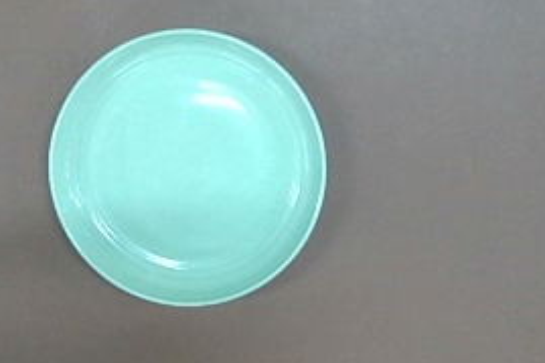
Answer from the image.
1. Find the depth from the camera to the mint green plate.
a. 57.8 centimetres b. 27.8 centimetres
a.
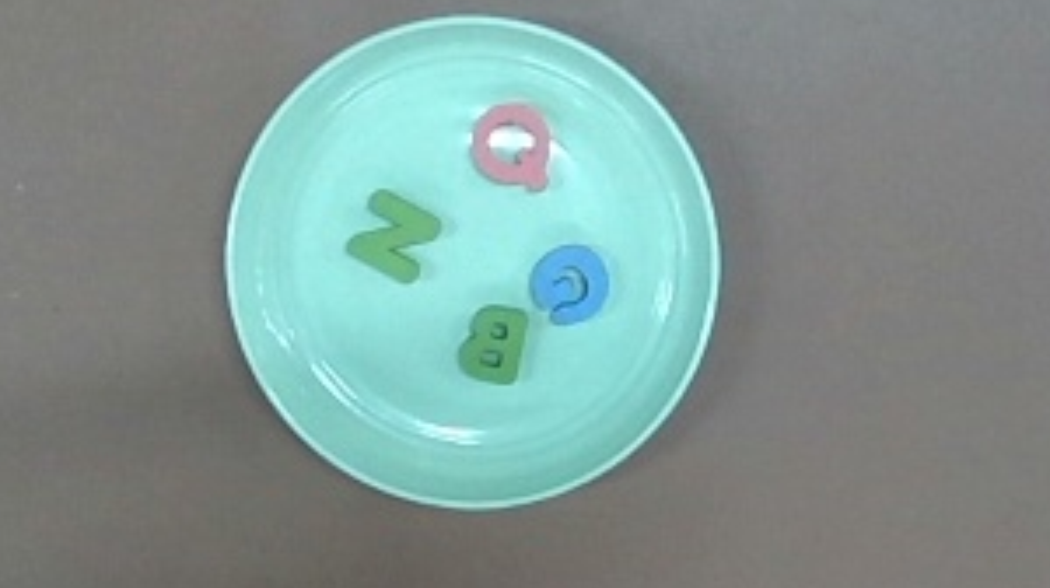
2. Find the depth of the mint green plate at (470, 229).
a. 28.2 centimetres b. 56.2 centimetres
b.
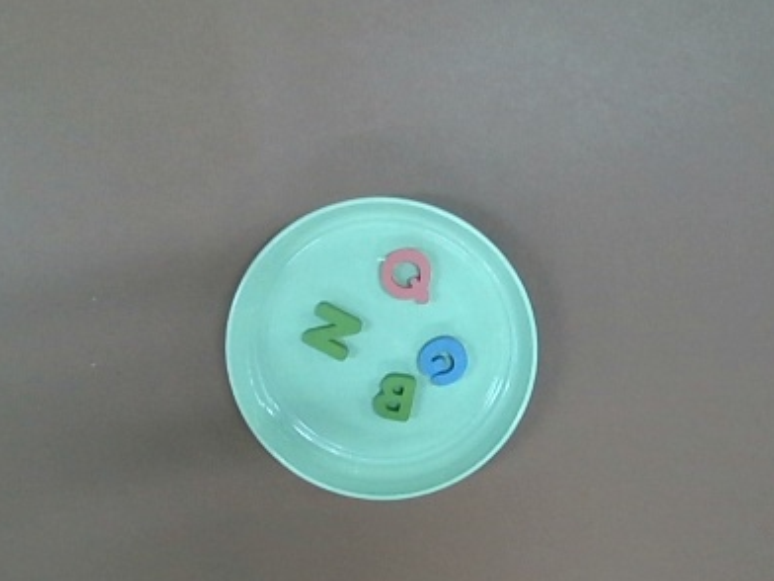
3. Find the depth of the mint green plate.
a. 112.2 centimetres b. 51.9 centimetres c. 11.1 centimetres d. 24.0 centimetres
b.
